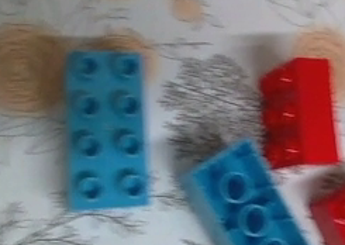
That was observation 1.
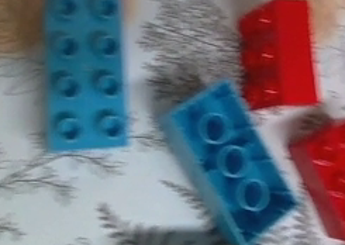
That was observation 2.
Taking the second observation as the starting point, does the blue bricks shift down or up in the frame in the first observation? down
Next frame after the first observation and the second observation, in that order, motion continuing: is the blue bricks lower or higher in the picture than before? higher
